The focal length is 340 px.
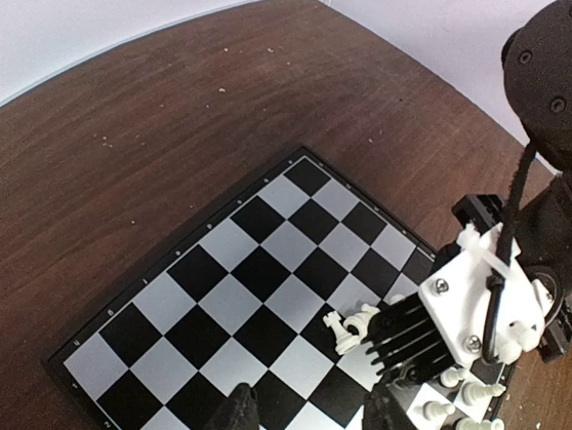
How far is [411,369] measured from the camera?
11.2 cm

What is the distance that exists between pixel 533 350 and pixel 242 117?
0.383 metres

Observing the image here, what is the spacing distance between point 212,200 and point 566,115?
9.98 inches

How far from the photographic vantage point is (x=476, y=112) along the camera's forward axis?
1.529 feet

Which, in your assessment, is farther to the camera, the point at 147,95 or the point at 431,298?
the point at 147,95

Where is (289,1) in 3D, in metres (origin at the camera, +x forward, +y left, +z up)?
(0.528, -0.001, 0.373)

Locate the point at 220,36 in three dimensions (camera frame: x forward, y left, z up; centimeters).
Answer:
(42.3, 9.1, 24.2)

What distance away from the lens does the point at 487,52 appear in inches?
18.27

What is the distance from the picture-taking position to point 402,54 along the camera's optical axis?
50.4cm

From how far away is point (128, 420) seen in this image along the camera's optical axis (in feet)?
0.558

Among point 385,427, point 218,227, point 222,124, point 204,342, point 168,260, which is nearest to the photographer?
point 385,427

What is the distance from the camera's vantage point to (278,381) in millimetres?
203

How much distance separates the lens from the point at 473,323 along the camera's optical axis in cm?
11.3

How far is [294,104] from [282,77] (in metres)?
0.050

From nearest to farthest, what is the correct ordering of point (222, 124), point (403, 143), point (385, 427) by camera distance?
point (385, 427)
point (222, 124)
point (403, 143)

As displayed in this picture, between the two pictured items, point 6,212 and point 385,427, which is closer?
point 385,427

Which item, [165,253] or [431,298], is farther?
[165,253]

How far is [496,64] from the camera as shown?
463 millimetres

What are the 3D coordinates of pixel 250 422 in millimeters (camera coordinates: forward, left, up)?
(75, 9, -51)

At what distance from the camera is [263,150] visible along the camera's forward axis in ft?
1.068

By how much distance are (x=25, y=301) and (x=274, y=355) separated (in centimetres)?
19.0

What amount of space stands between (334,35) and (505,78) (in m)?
0.451

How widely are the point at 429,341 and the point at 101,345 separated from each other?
7.53 inches
